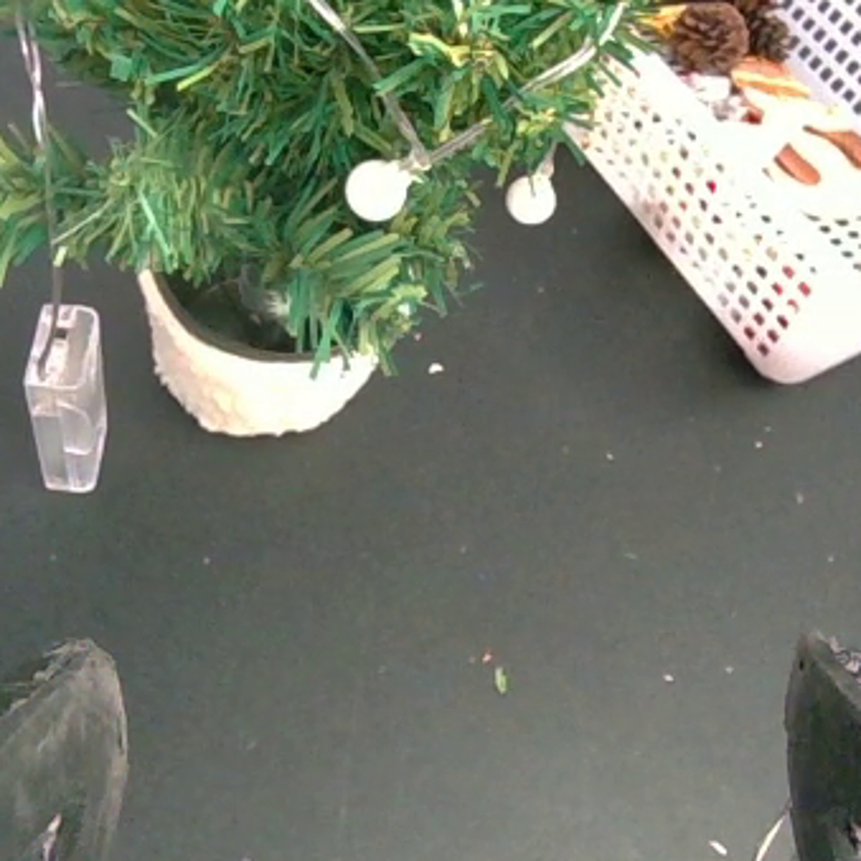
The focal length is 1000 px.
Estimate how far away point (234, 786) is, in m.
0.330
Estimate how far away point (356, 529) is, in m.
0.393
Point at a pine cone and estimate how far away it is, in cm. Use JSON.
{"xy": [709, 34], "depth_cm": 58.7}
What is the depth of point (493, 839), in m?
0.343
